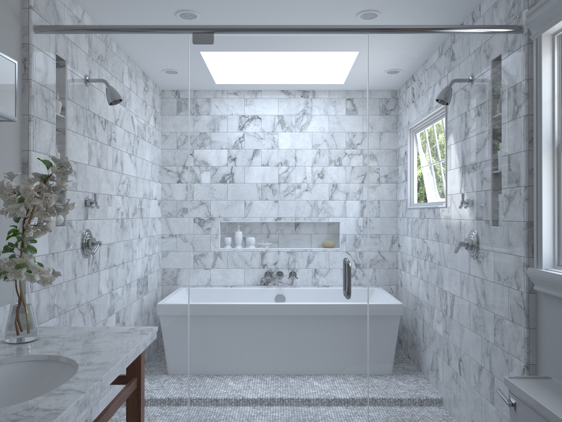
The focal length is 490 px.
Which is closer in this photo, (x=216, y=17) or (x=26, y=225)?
(x=26, y=225)

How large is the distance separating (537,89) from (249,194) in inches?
187

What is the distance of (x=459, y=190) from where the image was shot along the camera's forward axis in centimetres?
556

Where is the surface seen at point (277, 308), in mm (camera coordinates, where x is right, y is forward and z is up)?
(-33, 5259, -1053)

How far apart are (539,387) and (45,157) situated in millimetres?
5079

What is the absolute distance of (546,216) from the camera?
2.11m

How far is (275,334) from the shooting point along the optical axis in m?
5.19

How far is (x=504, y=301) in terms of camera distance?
4.65 metres

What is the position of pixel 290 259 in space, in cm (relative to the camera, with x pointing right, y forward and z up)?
(12, 624, -62)

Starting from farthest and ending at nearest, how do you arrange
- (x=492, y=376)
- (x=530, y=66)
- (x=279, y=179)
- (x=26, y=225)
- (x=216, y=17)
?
1. (x=279, y=179)
2. (x=492, y=376)
3. (x=216, y=17)
4. (x=530, y=66)
5. (x=26, y=225)

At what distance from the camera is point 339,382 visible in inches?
195

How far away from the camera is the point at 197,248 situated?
6.38 metres

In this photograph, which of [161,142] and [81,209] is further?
[161,142]

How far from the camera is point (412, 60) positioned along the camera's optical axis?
6.84 m

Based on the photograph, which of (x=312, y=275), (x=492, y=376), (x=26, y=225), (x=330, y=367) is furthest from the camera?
(x=312, y=275)

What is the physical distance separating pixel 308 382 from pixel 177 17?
364cm

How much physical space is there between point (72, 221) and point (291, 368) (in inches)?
109

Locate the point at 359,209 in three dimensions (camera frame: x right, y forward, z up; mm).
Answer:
(1062, 6610, 26)

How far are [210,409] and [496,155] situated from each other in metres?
4.06

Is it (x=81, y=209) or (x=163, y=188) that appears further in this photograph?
(x=163, y=188)

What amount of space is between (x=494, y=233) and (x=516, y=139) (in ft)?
3.77

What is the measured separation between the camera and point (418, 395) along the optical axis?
4905 mm

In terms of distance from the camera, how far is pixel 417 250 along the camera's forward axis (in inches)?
234
